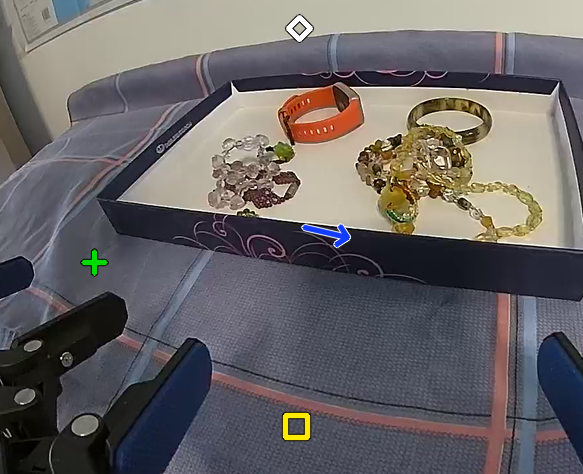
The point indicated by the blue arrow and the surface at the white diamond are thirty-one centimetres apart.
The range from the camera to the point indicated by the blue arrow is seventeen centimetres.
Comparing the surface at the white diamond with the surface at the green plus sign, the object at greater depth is the surface at the white diamond.
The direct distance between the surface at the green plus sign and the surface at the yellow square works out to nineteen centimetres.
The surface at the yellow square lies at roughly fourteen centimetres from the camera.
